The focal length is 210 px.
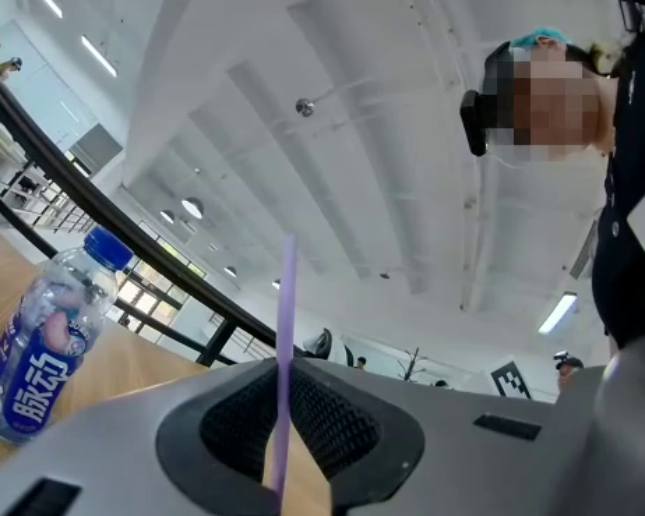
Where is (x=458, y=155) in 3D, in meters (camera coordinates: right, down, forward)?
(1.642, -1.189, 2.227)

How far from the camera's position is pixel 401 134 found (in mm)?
2454

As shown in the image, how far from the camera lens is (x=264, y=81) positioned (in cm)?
257.7

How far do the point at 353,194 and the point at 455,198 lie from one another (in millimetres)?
1684

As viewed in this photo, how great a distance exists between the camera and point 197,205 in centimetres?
363.9

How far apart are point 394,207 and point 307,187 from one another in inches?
63.33

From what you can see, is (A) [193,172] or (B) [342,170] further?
(A) [193,172]

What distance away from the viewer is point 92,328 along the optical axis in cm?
9.8

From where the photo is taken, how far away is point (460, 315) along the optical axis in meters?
4.691

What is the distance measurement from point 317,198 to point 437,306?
152.30 inches

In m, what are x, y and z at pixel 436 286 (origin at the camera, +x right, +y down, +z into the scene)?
(2.626, 0.642, 4.701)

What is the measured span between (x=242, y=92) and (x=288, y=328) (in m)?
3.891

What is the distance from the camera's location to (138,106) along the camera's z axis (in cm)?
164.3

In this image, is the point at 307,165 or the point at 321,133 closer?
the point at 321,133

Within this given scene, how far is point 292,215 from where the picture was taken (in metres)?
4.943

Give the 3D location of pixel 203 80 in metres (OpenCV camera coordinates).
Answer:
(-1.557, -2.559, 2.137)

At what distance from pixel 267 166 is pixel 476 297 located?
509.4 cm

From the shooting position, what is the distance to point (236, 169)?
420.2 cm

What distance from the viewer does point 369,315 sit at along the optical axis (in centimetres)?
556.4

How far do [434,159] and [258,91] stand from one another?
280.5cm

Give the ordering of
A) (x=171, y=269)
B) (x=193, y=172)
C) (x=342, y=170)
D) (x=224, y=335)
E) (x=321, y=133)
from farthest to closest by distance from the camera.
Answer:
1. (x=193, y=172)
2. (x=342, y=170)
3. (x=321, y=133)
4. (x=224, y=335)
5. (x=171, y=269)

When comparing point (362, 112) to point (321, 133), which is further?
point (321, 133)

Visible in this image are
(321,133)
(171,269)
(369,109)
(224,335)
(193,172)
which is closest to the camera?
(171,269)
